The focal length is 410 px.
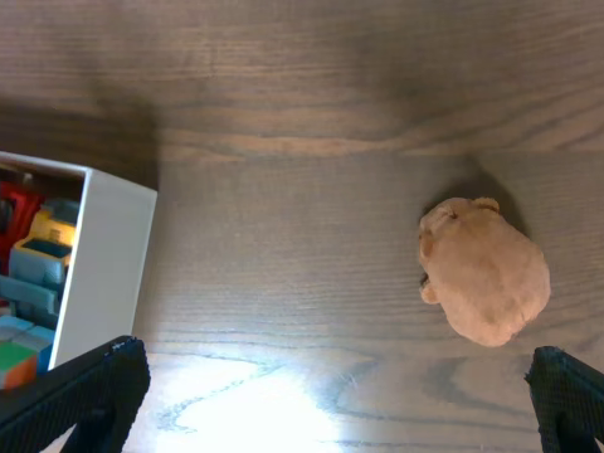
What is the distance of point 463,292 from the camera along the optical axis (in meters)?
0.281

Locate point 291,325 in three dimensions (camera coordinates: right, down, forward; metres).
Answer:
(-0.009, 0.086, 0.358)

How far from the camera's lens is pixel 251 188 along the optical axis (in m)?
0.370

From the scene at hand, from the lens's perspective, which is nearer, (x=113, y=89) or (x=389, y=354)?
(x=389, y=354)

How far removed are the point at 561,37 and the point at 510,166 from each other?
0.134 metres

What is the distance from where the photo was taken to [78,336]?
29.2 centimetres

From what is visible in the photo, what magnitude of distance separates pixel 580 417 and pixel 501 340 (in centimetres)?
23.4

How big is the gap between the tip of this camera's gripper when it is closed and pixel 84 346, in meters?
0.265

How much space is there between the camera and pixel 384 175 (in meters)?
0.361

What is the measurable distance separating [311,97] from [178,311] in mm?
225

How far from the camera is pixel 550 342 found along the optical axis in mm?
339

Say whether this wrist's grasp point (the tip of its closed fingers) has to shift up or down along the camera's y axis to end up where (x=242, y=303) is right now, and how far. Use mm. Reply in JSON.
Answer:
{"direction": "down", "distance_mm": 33}

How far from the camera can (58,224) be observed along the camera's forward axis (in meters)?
0.317

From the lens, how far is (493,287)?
0.271m

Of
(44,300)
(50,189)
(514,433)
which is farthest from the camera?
(50,189)

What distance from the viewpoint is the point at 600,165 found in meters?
0.346

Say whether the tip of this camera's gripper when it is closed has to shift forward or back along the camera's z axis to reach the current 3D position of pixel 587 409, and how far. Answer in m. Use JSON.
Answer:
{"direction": "back", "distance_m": 0.024}

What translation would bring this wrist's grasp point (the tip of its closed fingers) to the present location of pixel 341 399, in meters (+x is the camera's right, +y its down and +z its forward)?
(0.027, 0.115, 0.256)

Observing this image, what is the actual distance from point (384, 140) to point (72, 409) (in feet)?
1.079

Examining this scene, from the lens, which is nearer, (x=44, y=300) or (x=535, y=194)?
(x=44, y=300)

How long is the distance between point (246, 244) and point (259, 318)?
66 millimetres

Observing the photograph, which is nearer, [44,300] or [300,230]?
[44,300]

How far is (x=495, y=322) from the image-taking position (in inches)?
10.86

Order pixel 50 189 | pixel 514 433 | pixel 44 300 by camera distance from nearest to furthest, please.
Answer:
pixel 44 300
pixel 514 433
pixel 50 189

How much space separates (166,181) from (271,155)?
9.7 cm

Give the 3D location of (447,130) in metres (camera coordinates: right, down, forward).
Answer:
(0.132, -0.087, 0.360)

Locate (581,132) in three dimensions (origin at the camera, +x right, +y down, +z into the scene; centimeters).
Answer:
(25.5, -8.5, 35.0)
